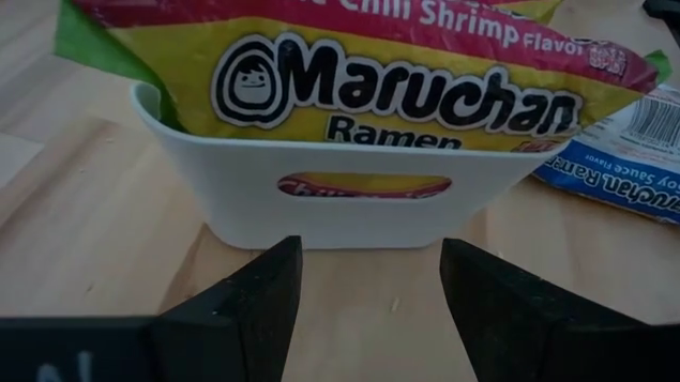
**Question:** need distance the spot at (144, 42) to the white tray at (350, 207)
**Answer:** 7.9 cm

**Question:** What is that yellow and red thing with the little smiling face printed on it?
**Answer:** A packet of Maruchan ramen

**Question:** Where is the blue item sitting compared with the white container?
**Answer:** The blue packet is lying next to the white container, on its right side.

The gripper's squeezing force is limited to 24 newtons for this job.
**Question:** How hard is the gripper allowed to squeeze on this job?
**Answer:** Up to 24 newtons

**Question:** Out of the spot at (494, 76) and the spot at (383, 189), which is closer in?
**Answer:** the spot at (494, 76)

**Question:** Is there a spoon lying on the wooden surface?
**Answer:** No, there is no spoon in view.

**Question:** What's the distance to the blue packet at (630, 158) from the camera position?
**Answer:** 19.5 cm

